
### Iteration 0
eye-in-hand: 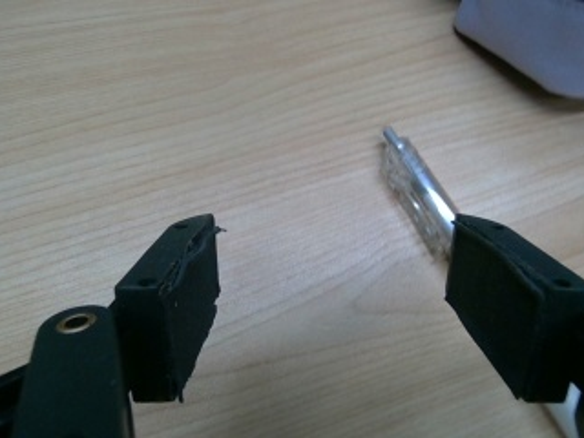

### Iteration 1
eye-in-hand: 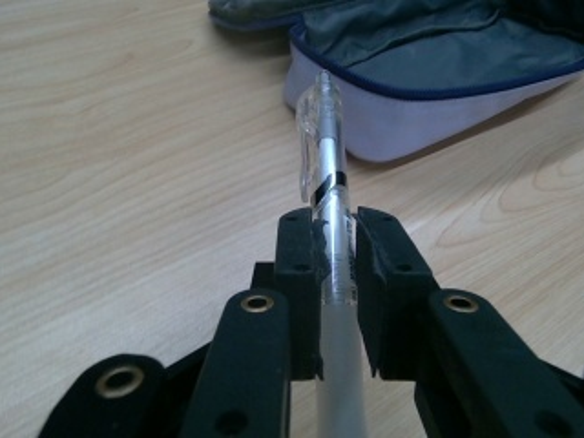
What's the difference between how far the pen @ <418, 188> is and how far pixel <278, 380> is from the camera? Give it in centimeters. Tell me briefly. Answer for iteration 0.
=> The pen @ <418, 188> is farther from the camera than pixel <278, 380> by 2.9 centimeters.
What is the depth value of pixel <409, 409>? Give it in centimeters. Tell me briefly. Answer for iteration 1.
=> Relative to the camera, pixel <409, 409> sits at a depth of 14.4 centimeters.
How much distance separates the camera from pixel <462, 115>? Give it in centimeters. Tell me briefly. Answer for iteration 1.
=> Pixel <462, 115> sits 19.9 centimeters from the camera.
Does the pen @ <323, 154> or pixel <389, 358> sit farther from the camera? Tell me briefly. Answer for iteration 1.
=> For the pen @ <323, 154> versus pixel <389, 358>, the deeper object is the pen @ <323, 154>.
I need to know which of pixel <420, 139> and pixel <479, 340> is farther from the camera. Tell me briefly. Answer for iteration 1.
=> Looking at pixel <420, 139> and pixel <479, 340>, the one further back is pixel <420, 139>.
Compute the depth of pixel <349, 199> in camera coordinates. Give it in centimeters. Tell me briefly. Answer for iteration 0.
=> From the lens, pixel <349, 199> is about 15.8 centimeters away.
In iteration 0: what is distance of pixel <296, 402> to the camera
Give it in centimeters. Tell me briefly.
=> Pixel <296, 402> is at a depth of 11.8 centimeters.
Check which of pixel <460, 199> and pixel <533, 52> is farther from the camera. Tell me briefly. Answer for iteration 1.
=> Ranking pixel <460, 199> and pixel <533, 52> by depth, the farther comes out as pixel <533, 52>.
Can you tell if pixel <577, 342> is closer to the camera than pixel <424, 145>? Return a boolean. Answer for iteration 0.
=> true
